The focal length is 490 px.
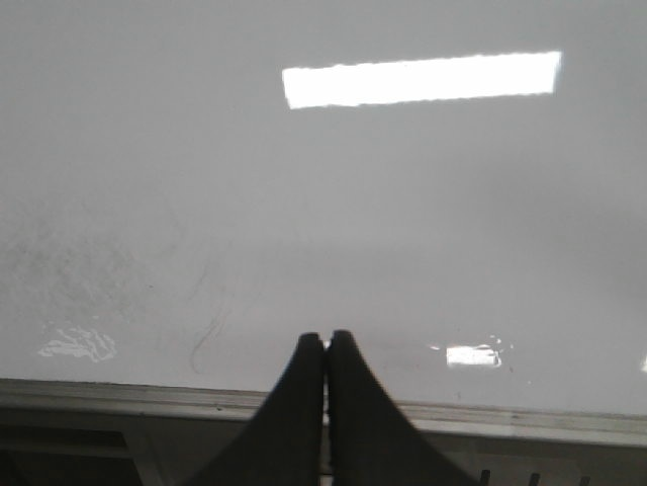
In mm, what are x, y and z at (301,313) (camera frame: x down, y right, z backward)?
(57, -18, -347)

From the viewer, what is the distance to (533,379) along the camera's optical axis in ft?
1.05

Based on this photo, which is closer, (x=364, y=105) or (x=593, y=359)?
(x=593, y=359)

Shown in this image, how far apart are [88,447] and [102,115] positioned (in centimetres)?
30.0

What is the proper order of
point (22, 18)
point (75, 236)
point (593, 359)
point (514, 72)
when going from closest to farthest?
1. point (593, 359)
2. point (514, 72)
3. point (75, 236)
4. point (22, 18)

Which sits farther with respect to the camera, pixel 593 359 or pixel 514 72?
pixel 514 72

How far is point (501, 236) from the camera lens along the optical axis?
0.34 meters

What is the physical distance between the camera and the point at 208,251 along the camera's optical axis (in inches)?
14.23

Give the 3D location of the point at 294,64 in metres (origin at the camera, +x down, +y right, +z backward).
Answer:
(-0.126, -0.025, -0.372)

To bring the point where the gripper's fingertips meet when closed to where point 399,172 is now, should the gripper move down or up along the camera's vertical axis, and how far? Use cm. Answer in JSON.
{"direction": "up", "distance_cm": 7.4}

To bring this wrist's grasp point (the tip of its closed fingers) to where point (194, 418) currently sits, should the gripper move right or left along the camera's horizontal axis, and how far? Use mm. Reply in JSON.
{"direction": "left", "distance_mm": 92}

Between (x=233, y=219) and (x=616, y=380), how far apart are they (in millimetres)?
275

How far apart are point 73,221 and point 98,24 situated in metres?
0.16

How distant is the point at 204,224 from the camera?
1.196 feet

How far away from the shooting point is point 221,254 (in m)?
0.36

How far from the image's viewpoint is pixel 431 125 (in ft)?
1.16

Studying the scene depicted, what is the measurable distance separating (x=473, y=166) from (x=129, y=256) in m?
0.26

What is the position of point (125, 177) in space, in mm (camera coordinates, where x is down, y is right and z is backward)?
(-41, -153, -377)

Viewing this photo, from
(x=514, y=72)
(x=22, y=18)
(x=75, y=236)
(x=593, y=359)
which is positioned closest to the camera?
(x=593, y=359)

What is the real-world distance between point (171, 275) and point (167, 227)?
0.04 metres

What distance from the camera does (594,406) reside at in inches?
12.34

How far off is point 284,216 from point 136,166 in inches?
4.78

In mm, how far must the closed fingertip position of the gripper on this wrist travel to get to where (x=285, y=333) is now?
234

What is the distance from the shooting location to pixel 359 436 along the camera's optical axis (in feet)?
0.26

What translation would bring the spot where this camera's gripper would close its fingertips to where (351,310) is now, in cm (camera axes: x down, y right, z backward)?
(2.2, 1.6, -22.5)

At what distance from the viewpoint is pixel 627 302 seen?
0.32 m
